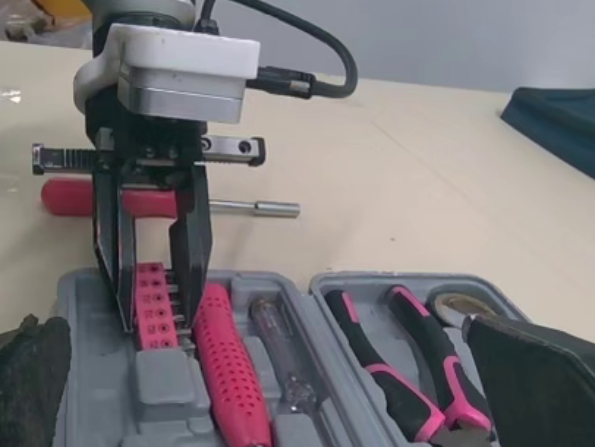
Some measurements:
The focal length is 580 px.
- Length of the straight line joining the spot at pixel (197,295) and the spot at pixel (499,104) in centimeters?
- ~71 cm
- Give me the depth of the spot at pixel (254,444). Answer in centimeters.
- ~21 cm
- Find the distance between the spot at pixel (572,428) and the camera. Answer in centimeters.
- ~7 cm
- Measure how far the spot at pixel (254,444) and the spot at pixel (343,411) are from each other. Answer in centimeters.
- ~4 cm
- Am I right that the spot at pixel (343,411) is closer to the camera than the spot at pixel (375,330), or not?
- Yes
